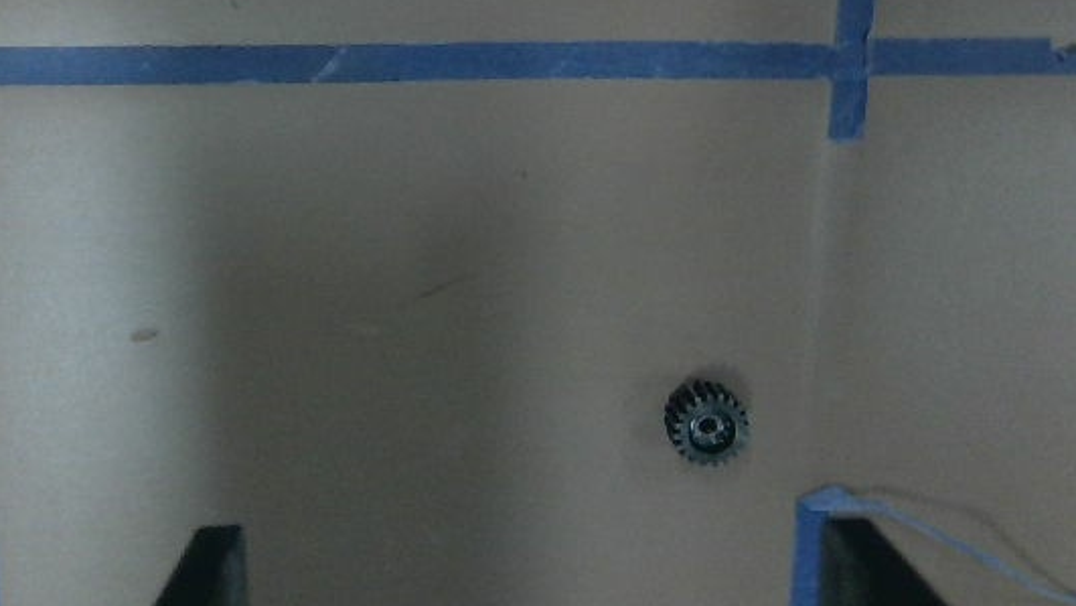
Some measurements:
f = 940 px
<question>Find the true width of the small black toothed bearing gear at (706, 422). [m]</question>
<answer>0.022 m</answer>
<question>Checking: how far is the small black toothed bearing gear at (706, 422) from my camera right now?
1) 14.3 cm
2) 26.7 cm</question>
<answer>2</answer>
